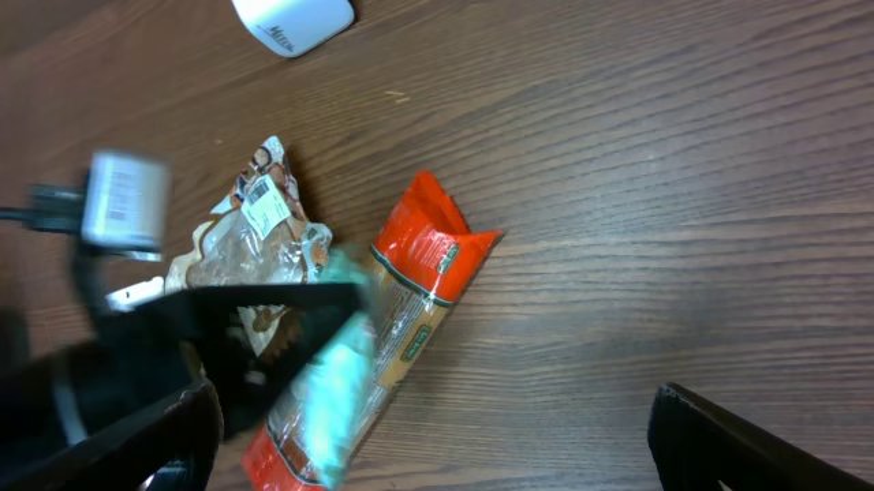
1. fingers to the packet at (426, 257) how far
22.5 cm
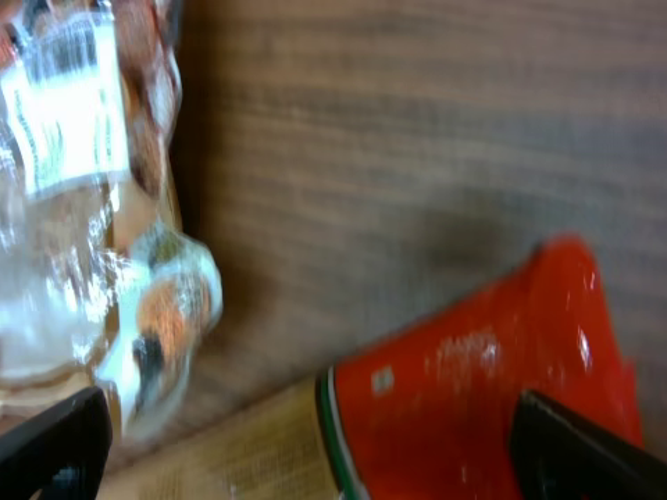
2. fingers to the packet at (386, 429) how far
1.9 cm
